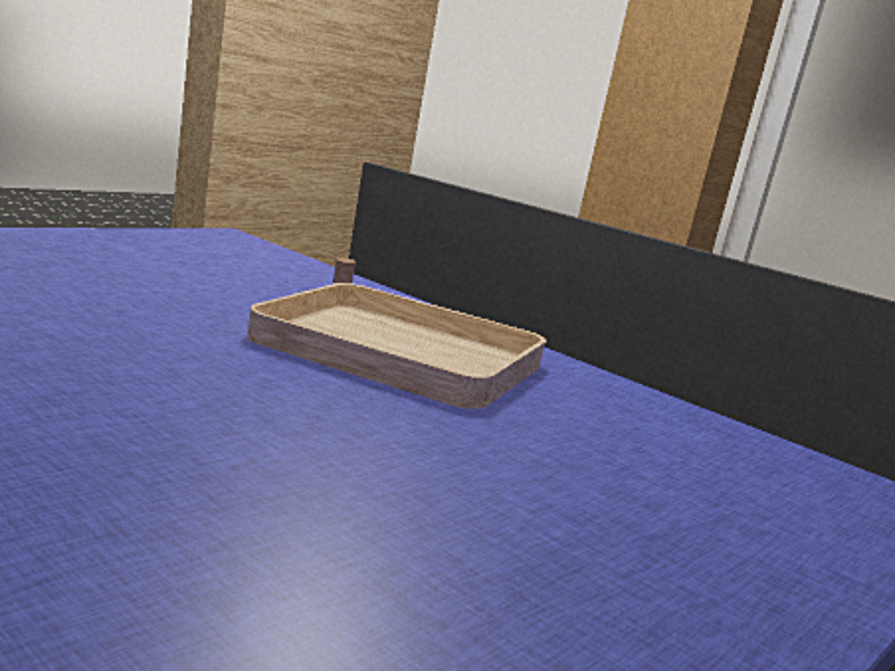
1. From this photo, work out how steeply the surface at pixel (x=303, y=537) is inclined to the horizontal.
0 deg
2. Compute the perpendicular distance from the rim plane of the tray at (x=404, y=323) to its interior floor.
2.8 cm
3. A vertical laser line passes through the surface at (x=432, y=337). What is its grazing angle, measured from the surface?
88 deg
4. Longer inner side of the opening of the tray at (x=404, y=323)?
26.8 cm
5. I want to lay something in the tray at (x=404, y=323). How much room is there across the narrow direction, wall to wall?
22.6 cm
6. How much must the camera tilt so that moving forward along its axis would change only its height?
75 deg
